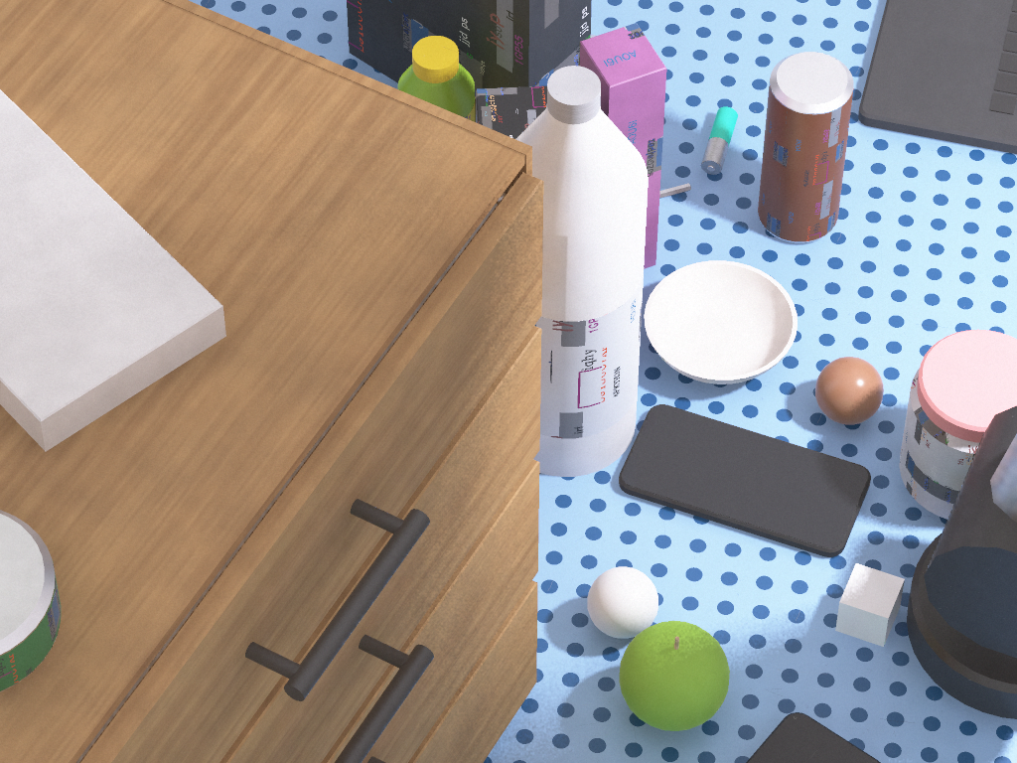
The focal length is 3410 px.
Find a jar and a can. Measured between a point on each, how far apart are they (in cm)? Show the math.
Jar: pixel (954, 411), depth: about 203.2 cm
Can: pixel (804, 146), depth: about 215.9 cm
Gap in the image plane: about 18.5 cm
Depth gap = 215.9 - 203.2 = 12.7 cm
Straight-line distance = sqrt(gap in the image plane^2 + depth gap^2) = sqrt(18.5^2 + 12.7^2) = 22.4 cm
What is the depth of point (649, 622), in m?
2.029
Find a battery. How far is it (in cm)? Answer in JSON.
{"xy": [719, 140], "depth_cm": 227.5}
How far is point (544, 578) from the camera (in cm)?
207.6
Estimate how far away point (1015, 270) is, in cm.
222.5
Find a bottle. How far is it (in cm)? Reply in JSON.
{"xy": [587, 276], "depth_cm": 196.9}
